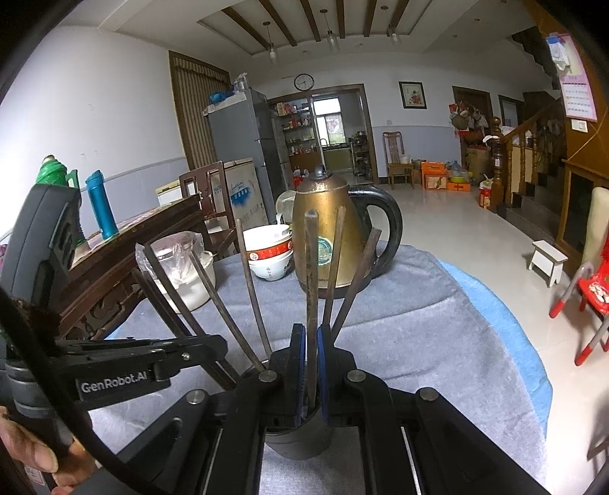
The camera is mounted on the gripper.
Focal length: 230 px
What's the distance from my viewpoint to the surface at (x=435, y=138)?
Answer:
3.51 metres
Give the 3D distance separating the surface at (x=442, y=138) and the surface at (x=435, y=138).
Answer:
0.15 metres
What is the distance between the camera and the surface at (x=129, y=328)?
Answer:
0.44 metres
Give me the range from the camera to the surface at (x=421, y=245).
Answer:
1.80 metres
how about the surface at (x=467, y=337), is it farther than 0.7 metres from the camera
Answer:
No
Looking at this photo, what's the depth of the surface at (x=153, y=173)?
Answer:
1.62 metres
